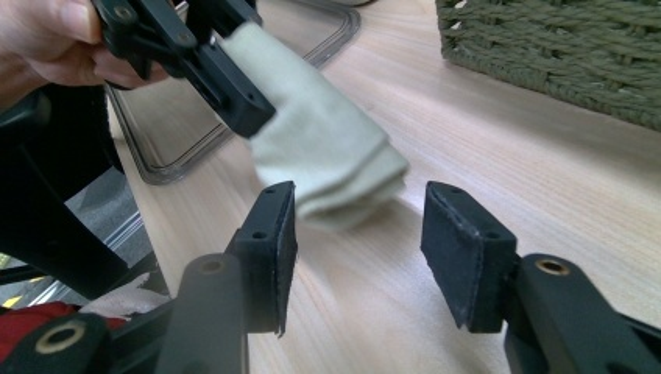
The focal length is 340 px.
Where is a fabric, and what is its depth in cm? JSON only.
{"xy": [320, 147], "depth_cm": 13.4}
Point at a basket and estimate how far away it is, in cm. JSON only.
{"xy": [569, 49], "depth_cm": 13.5}
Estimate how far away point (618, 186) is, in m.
0.125
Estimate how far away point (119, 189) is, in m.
1.457
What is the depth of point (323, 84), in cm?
14.2
